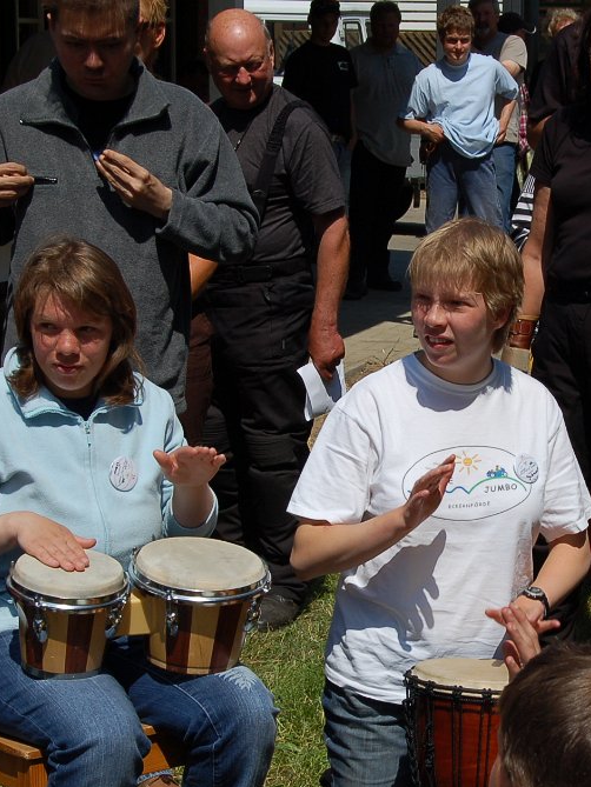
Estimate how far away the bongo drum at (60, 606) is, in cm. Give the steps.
Edge pixels: (90, 550), (90, 675)
Physical size ≈ 27.1 cm
Apparent size = 675 - 550 = 125 px
Focal length ≈ 1520 px
Distance from the camera = focal length × physical size / apparent size = 1520 × 27.1 / 125 = 329.5 cm
